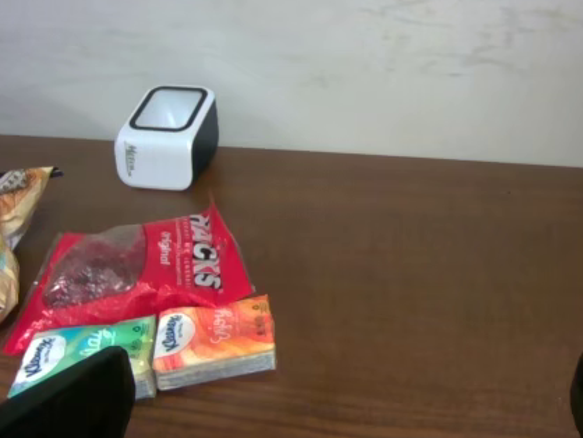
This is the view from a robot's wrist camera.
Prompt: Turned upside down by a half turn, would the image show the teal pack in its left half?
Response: no

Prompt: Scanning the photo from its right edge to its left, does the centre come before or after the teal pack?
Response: before

